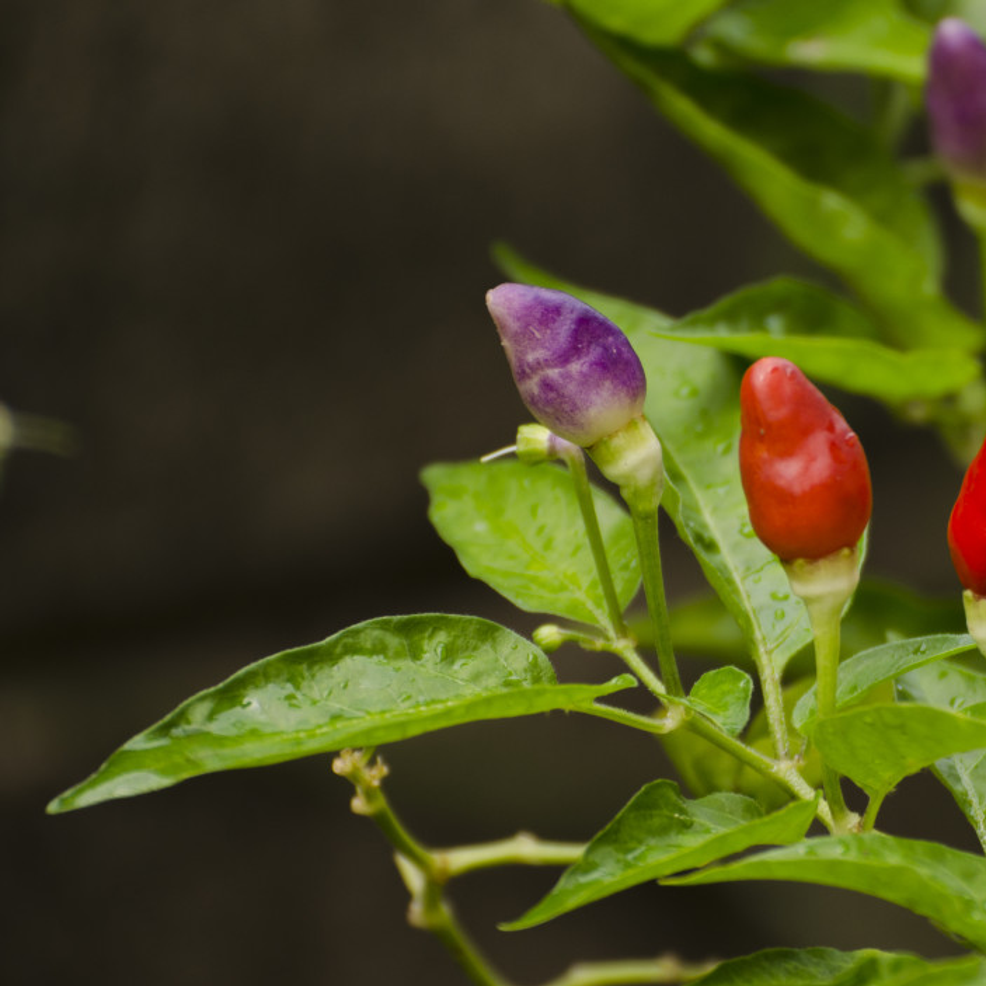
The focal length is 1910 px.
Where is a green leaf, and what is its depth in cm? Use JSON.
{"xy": [342, 701], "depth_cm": 16.0}
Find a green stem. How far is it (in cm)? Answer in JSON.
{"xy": [422, 880], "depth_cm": 21.2}
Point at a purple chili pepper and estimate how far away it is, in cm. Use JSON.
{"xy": [975, 111], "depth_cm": 23.7}
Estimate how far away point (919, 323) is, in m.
0.256
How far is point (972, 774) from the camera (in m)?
0.186
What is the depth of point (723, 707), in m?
0.176
